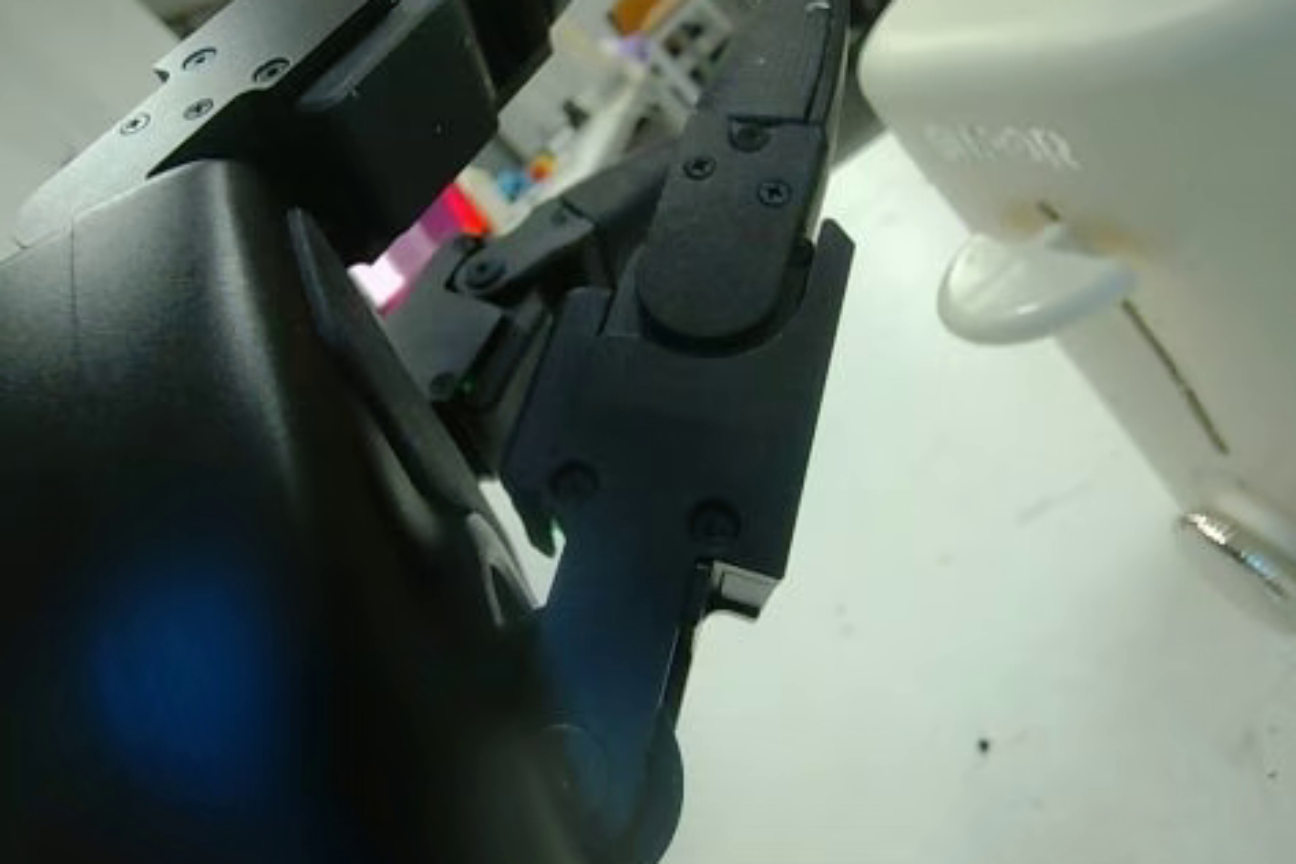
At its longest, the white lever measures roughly 3.3 centimeters.
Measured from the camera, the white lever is 13.8 centimeters away.
